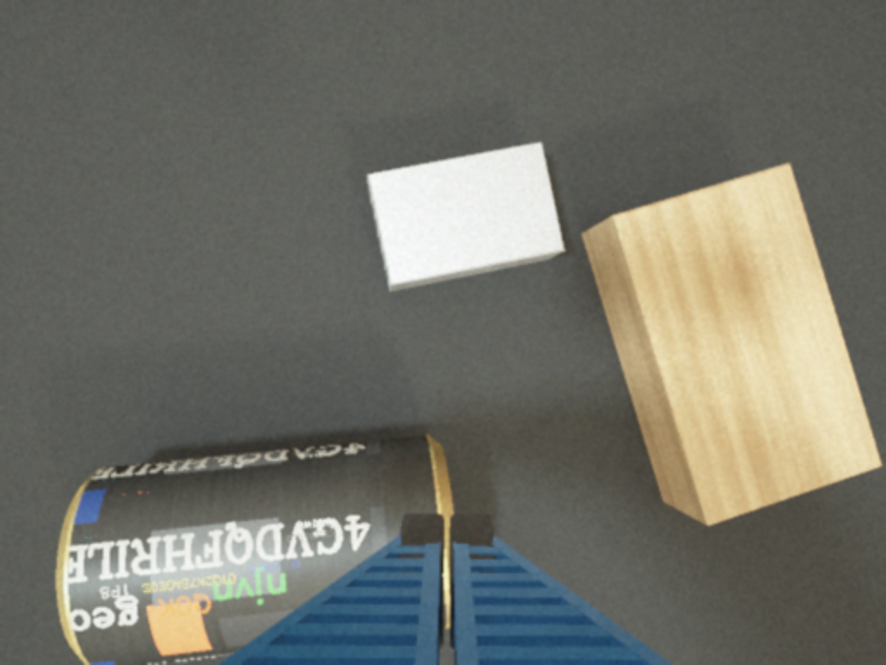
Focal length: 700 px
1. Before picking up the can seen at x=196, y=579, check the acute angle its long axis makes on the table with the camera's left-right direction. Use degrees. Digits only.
5
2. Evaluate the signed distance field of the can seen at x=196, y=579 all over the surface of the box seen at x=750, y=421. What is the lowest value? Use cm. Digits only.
8.2
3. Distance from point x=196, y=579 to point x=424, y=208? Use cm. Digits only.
14.5
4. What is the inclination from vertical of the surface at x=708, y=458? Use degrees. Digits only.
90
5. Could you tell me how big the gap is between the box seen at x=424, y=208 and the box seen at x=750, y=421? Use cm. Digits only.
1.6
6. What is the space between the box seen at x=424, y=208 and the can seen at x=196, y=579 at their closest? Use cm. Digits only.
5.5
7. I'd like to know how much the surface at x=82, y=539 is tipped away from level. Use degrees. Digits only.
29
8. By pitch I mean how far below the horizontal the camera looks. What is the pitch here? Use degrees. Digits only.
85
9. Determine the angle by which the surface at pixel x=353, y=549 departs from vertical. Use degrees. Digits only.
82
